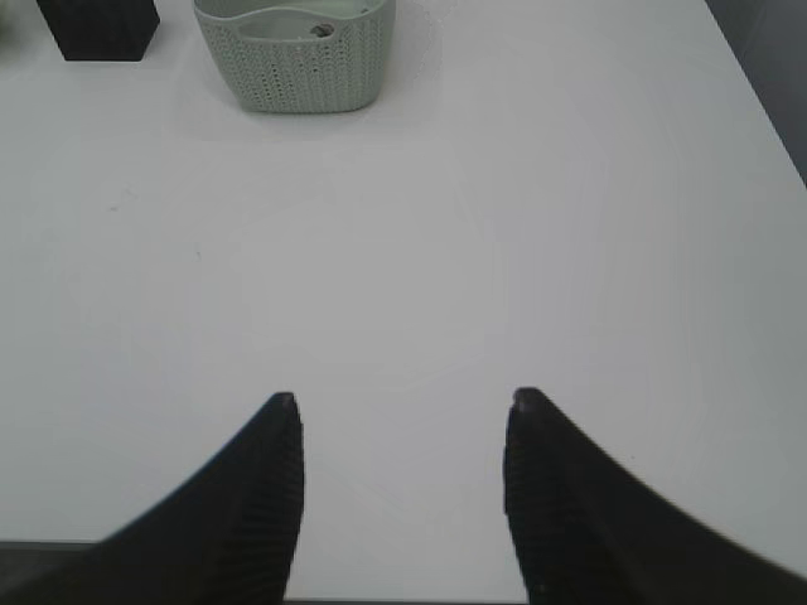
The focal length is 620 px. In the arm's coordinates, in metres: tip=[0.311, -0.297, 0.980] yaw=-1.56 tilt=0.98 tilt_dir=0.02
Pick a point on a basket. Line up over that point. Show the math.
Basket: at (296, 64)
Where the gripper would land: (399, 562)
Offset right in the image: about -0.074 m
Offset up in the image: about 0.347 m
Image right, in the arm's axes = (cos(yaw), sin(yaw)) = (cos(-1.56), sin(-1.56)) = (0.011, -1.000)
Image up, in the arm's axes = (-sin(yaw), cos(yaw)) = (1.000, 0.011)
Move = offset right * image right + offset up * image up = -0.074 * (0.011, -1.000) + 0.347 * (1.000, 0.011) = (0.346, 0.078) m
Target = tip + move = (0.311, -0.297) + (0.346, 0.078) = (0.657, -0.219) m
Distance to move = sqrt(0.346^2 + 0.078^2) = 0.355 m
Lined up already (within 0.02 m)? 0.355 >= 0.02, so no
